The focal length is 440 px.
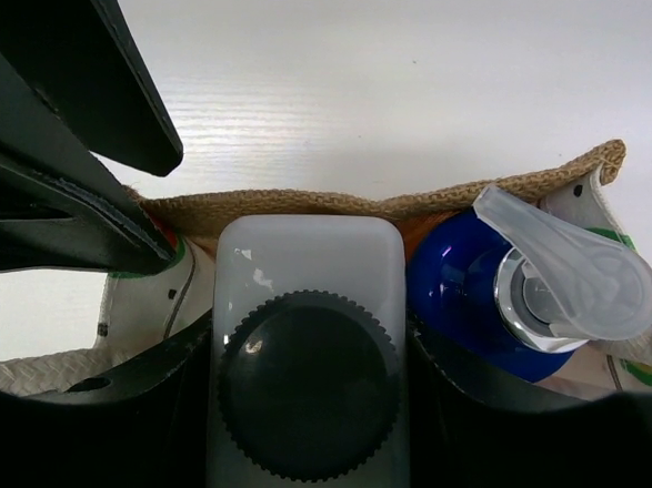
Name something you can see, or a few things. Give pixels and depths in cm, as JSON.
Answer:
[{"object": "white bottle", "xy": [304, 274], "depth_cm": 9.7}, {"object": "canvas bag", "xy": [354, 204], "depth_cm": 11.2}]

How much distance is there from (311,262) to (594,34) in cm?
30.2

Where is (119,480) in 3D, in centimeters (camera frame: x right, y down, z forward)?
(-3.0, 3.5, 6.2)

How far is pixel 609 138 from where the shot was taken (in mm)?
279

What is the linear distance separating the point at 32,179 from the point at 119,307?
0.05 m

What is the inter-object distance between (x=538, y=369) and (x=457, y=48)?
0.23 m

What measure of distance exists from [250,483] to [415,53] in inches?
10.62

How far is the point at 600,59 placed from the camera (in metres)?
0.29

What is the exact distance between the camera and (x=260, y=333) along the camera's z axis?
0.261ft

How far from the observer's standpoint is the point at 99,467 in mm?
57

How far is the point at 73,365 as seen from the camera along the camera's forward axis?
99 mm

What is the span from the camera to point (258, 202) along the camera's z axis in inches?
4.27

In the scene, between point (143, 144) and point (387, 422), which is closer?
point (387, 422)

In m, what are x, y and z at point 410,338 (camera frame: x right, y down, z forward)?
(0.021, 0.023, 0.108)

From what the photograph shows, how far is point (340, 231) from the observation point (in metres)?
0.10

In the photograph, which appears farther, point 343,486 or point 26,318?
point 26,318

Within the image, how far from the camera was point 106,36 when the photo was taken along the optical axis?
0.09 m

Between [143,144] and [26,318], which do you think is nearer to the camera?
[143,144]
